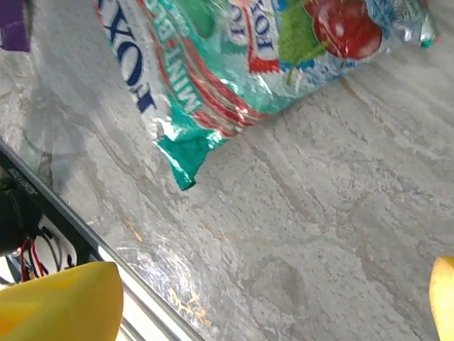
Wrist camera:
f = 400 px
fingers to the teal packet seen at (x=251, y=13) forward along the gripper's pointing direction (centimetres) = 7.8
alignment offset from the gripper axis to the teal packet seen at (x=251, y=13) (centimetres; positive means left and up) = (0.8, 4.7)
